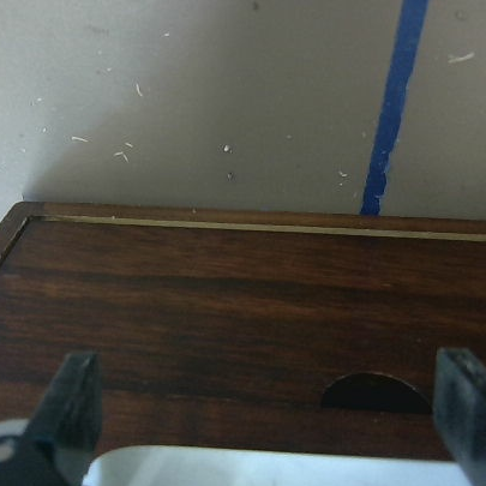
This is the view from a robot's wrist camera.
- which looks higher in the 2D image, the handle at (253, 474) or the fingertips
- The fingertips.
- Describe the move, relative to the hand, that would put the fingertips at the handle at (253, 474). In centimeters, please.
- 0.2 cm to the left / 5.9 cm down / 2.8 cm forward.
